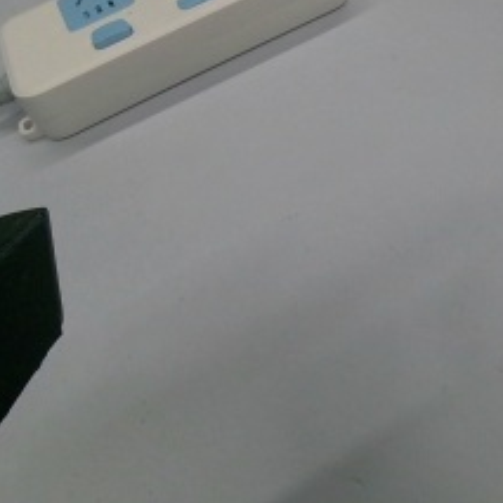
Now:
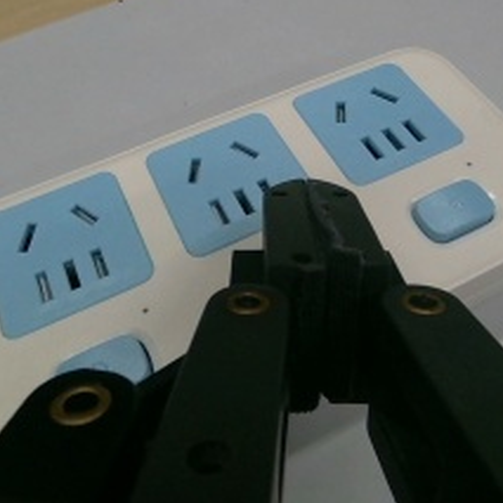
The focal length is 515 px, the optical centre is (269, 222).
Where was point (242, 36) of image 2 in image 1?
out of view
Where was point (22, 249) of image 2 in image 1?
[76, 5]
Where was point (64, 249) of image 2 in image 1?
[95, 2]
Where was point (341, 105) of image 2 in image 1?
out of view
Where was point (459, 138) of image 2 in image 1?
out of view
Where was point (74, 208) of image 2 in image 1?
out of view
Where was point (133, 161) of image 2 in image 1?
out of view
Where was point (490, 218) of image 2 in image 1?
out of view
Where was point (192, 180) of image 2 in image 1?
out of view
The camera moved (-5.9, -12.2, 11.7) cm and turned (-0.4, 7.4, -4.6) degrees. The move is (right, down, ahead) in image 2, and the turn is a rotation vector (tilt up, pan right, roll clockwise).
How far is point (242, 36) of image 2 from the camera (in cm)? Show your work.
Same point in image 1: out of view, so can't triangulate
Depth by eye ≈ 20.1 cm
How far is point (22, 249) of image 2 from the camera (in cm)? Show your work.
Same point in image 1: (76, 5)
Lens distortion: small
Corrected for the turn = (76, 5) rotated by (0.4, -7.4, 4.6) degrees = (15, -30)
Parallax in y = -30 - 249 = -279 px
Pixels from centre = -30 - 222 = -252 px
Depth = (focal length × move down - pixels from centre × move ahead) / parallax = (515 × (-12.2) - (-252) × 11.7) / (-279) = (-6283 - (-2948.4)) / (-279) = -3334.6 / (-279) = 12.0 cm
